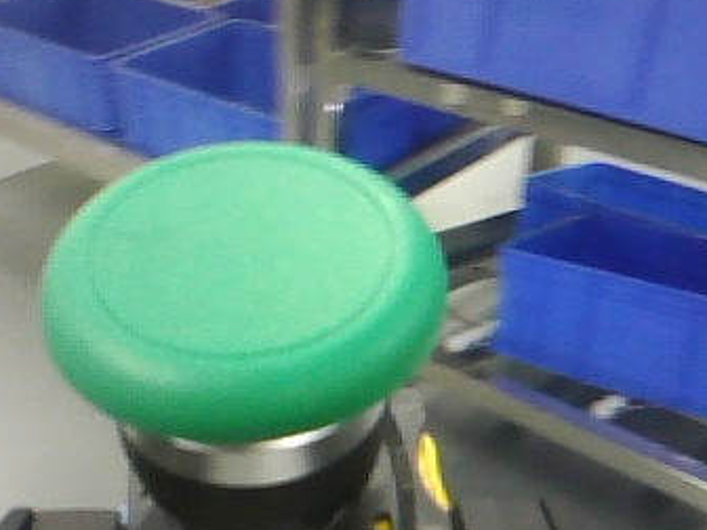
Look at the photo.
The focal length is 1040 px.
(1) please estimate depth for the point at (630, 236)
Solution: 1.74 m.
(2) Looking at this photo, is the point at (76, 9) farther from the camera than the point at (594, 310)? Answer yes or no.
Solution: Yes.
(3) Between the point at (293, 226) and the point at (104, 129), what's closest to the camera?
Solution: The point at (293, 226).
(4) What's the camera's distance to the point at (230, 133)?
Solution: 1.61 m.
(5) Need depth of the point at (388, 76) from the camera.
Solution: 1.34 m.
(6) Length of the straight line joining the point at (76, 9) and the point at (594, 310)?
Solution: 1.33 m.
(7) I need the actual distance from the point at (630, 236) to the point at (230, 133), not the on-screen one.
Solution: 0.68 m.
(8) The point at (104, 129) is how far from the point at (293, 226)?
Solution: 1.79 m.
